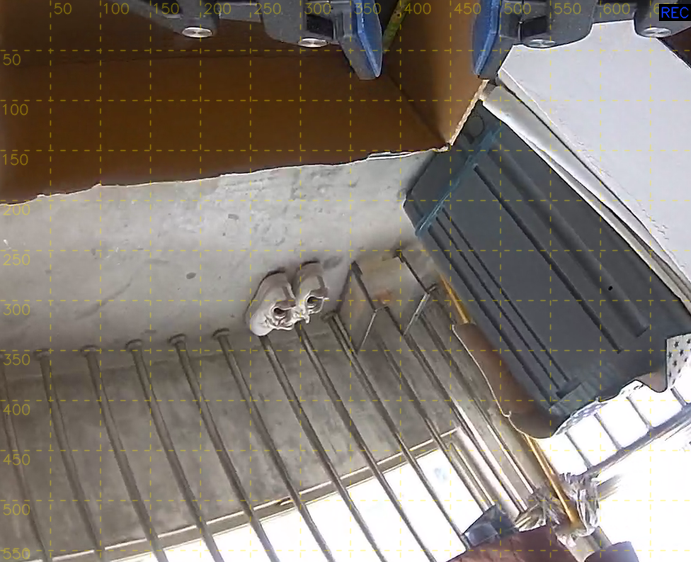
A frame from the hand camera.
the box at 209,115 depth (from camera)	0.30 meters
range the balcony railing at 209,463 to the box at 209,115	1.32 meters
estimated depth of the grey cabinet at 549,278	1.13 meters
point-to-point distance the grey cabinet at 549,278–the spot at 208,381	1.05 meters
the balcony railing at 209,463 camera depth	1.43 meters
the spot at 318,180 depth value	1.30 meters
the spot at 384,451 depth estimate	1.71 meters
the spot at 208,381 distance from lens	1.60 meters
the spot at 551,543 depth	0.97 meters
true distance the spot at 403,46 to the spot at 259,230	1.01 meters
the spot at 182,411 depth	1.49 meters
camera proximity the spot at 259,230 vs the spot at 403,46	the spot at 403,46
